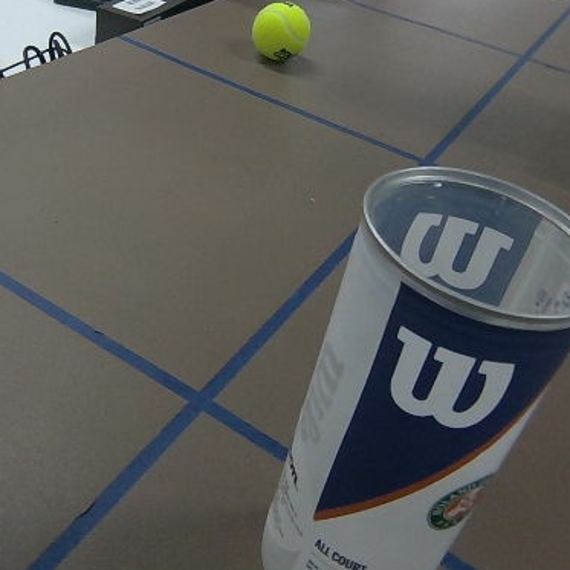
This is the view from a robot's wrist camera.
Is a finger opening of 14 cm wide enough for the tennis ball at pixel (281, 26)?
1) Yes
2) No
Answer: 1) Yes
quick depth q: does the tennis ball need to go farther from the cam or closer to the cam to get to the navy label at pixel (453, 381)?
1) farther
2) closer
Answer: 2) closer
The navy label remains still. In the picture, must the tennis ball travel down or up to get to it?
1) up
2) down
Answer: 2) down
